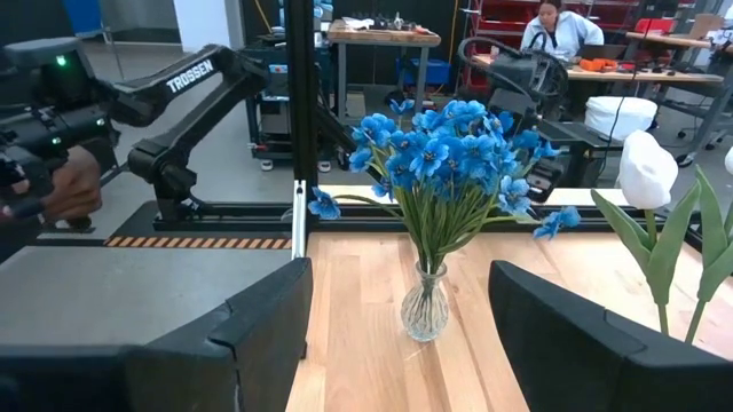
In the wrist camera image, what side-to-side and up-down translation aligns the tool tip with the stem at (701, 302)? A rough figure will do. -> The move is 26 cm right and 12 cm down.
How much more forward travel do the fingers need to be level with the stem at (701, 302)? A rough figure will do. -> 15 cm along the approach axis.
